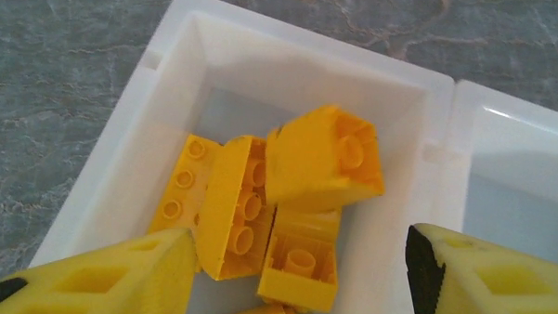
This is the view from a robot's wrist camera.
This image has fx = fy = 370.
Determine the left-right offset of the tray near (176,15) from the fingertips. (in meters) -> left by 0.049
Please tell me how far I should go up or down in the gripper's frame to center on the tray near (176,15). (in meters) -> up by 0.042
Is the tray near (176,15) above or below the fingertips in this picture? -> above
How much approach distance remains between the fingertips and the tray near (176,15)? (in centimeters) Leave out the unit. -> 7.9
